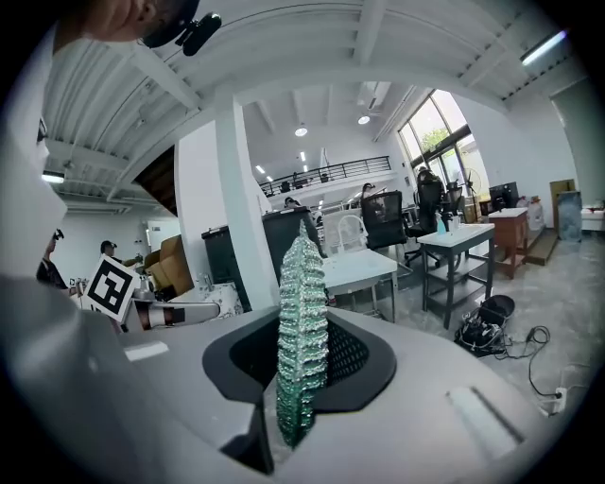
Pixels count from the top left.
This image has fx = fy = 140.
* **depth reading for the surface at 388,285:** 1.4 m
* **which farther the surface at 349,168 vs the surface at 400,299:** the surface at 349,168
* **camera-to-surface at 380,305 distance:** 1.2 m
